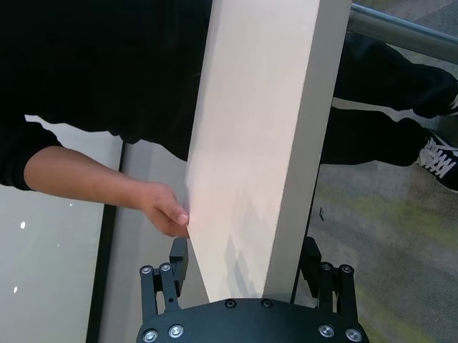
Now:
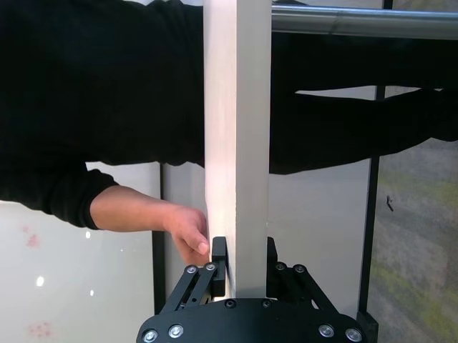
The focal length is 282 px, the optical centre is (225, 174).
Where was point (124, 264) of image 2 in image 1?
[69, 241]
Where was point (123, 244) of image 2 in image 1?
[71, 221]
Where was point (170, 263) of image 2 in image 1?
[116, 246]
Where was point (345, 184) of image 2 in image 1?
hidden
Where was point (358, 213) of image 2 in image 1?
hidden
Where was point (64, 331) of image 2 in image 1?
out of view
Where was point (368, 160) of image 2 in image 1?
hidden
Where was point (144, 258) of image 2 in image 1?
[91, 238]
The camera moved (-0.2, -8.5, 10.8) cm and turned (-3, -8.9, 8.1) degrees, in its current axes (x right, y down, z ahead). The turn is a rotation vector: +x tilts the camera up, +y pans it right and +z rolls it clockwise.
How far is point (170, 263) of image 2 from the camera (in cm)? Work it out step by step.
Same point in image 1: (116, 246)
Lens distortion: small
With the camera's turn undone = (116, 246) rotated by (3, 8.9, -8.1) degrees = (174, 239)
Parallax in y = 239 - 263 = -24 px
Pixels from centre = 239 - 174 = 65 px
Depth = (focal length * move down - pixels from centre * move ahead) / parallax = (282 * (-8.5) - 65 * 10.8) / (-24) = (-2397 - 702) / (-24) = -3099 / (-24) = 129.1 cm
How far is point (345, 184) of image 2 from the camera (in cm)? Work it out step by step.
Same point in image 1: hidden, so can't triangulate
Depth ~ 132.0 cm
